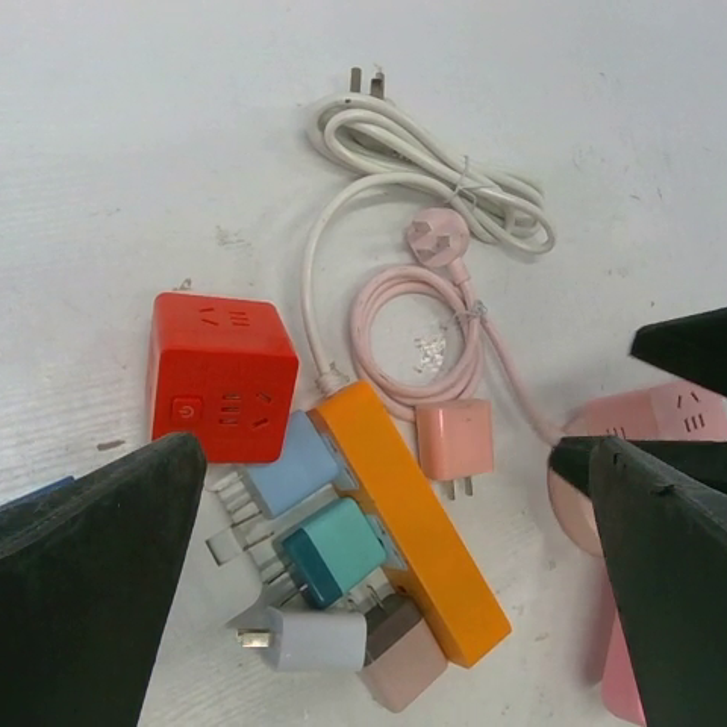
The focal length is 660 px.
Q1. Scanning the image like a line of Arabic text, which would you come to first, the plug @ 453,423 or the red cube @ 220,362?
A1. the plug

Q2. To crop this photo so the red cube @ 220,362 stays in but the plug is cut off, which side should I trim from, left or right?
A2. right

